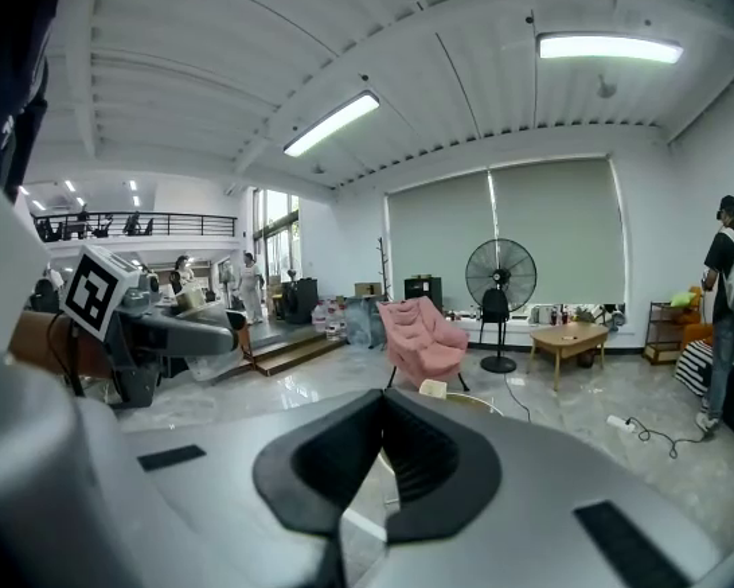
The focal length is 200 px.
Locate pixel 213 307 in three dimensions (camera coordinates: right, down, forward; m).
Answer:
(-0.176, 0.016, 0.205)

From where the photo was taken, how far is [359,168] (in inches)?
125.87

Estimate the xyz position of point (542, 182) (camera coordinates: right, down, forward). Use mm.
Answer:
(2421, -1560, 2030)

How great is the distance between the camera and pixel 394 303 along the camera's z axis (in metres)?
2.15

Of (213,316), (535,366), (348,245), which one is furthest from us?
(348,245)

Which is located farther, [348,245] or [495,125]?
[348,245]

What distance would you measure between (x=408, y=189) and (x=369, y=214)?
84.5 centimetres

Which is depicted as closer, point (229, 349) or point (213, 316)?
point (229, 349)

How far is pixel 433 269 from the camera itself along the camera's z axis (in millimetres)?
3201

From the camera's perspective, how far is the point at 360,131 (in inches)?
85.52

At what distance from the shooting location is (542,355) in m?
2.08

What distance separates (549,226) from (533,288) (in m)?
1.19

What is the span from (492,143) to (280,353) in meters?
4.35

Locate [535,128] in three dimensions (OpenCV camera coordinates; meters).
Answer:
(2.213, -2.219, 1.718)

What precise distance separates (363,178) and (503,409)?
3.99m

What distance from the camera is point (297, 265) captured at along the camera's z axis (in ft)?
18.16

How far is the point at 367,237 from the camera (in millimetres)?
3700

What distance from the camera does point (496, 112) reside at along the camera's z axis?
161.6 centimetres

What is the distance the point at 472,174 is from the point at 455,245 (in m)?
1.17

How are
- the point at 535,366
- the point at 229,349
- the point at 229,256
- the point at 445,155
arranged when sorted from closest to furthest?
1. the point at 229,349
2. the point at 535,366
3. the point at 445,155
4. the point at 229,256

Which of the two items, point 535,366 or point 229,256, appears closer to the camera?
point 535,366

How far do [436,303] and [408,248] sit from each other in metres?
1.24

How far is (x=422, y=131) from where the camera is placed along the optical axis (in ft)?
7.11
